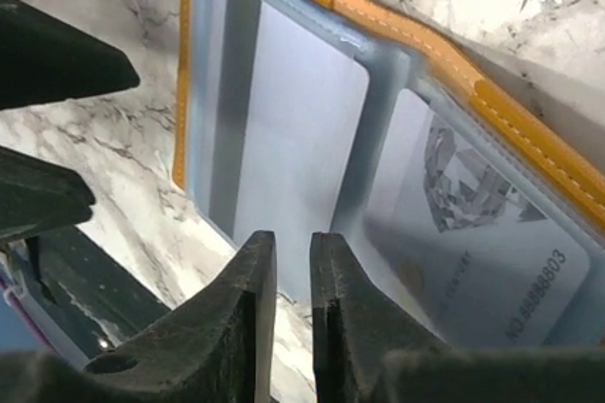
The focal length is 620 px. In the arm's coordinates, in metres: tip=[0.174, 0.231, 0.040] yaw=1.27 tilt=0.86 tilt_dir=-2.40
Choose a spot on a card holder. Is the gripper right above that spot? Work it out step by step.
Card holder: at (355, 135)
Where the gripper would land: (342, 217)
Gap right in the image ≈ 0.004 m
Gap up in the image ≈ 0.024 m
Image right, in the arm's axes = (cos(yaw), sin(yaw)) = (cos(1.27), sin(1.27)) = (0.296, 0.955)
Image up, in the arm's axes = (-sin(yaw), cos(yaw)) = (-0.955, 0.296)
Move = gap right × image right + gap up × image up = 0.004 × (0.296, 0.955) + 0.024 × (-0.955, 0.296) = (-0.022, 0.011) m
New position = tip + move = (0.174, 0.231) + (-0.022, 0.011) = (0.152, 0.242) m
Distance to move = √((-0.022)² + 0.011²) = 0.025 m
Lined up (within 0.02 m)? 0.025 ≥ 0.02, so no
